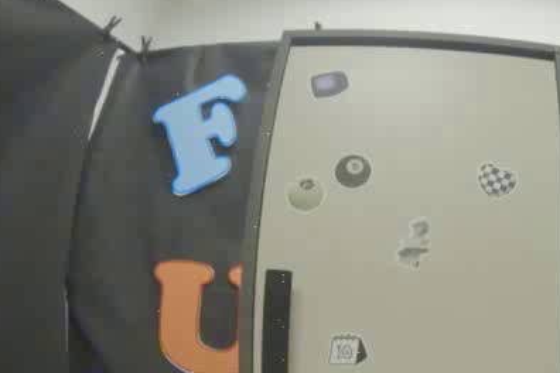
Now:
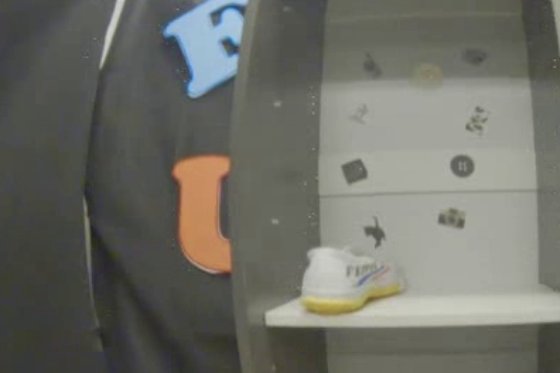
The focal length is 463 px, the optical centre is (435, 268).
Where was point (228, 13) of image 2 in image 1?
[218, 108]
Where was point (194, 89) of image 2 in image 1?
[179, 187]
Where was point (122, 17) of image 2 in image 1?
[112, 89]
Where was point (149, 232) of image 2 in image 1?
[128, 325]
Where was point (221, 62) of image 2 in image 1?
[208, 162]
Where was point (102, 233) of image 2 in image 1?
[83, 314]
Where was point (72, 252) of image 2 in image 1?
[54, 327]
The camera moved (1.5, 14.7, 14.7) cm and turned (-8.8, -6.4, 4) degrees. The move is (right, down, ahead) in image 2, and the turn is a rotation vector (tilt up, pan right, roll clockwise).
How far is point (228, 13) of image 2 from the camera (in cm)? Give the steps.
Match in image 1: (218, 108)
Lens distortion: too large to triangulate
Depth ≈ 96.0 cm
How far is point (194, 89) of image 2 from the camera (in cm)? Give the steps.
Match in image 1: (179, 187)
Lens distortion: too large to triangulate
Depth ≈ 96.8 cm
